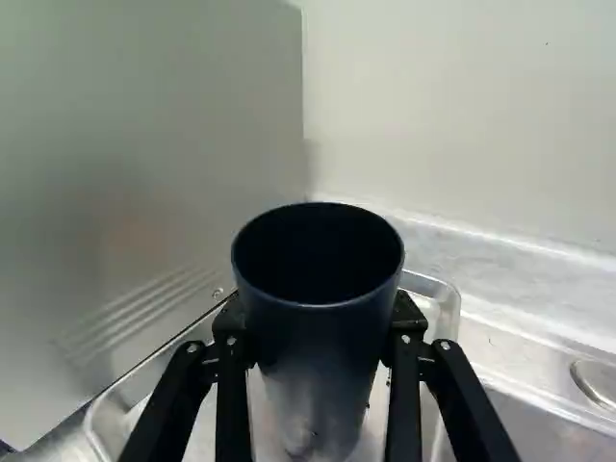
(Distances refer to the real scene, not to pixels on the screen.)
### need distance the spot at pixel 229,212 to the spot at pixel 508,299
Around 35.7 centimeters

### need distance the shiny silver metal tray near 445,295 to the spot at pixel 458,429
Around 22.4 centimeters

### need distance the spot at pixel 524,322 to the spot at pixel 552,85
Around 26.5 centimeters

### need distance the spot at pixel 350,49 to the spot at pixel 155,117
Around 26.7 centimeters

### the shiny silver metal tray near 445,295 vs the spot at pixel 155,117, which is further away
The shiny silver metal tray near 445,295

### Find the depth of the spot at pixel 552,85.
Around 21.9 centimeters

